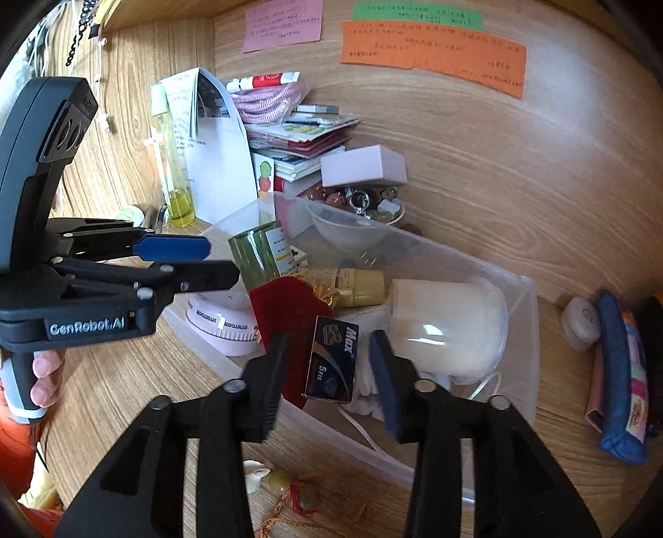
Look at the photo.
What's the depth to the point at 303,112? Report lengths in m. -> about 0.244 m
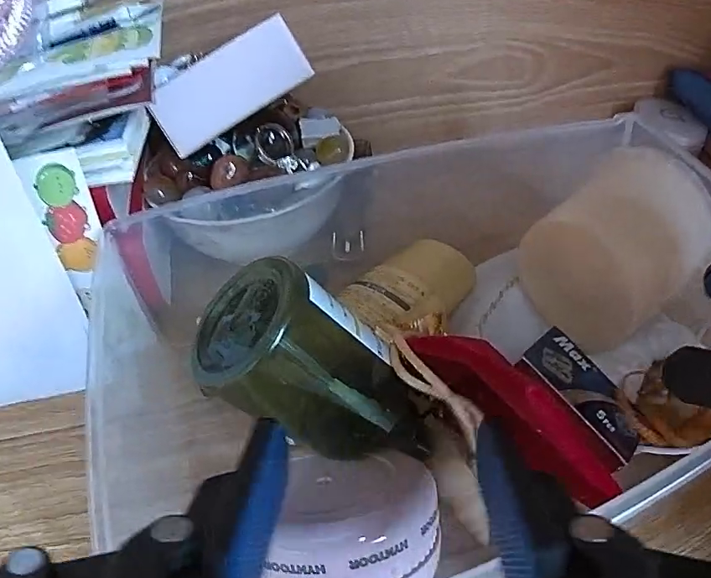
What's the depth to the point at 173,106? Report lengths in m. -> about 0.208 m
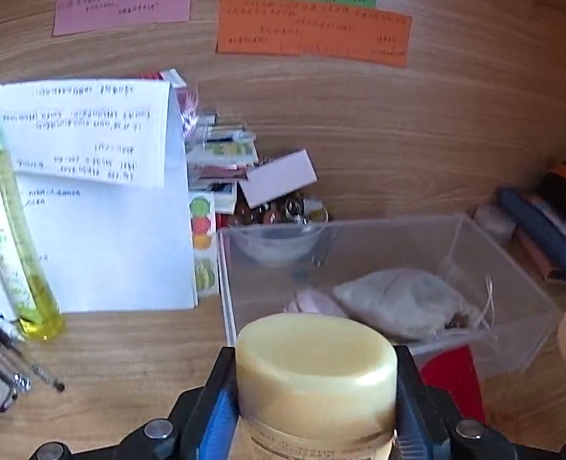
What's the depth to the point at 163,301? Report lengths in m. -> about 0.342 m
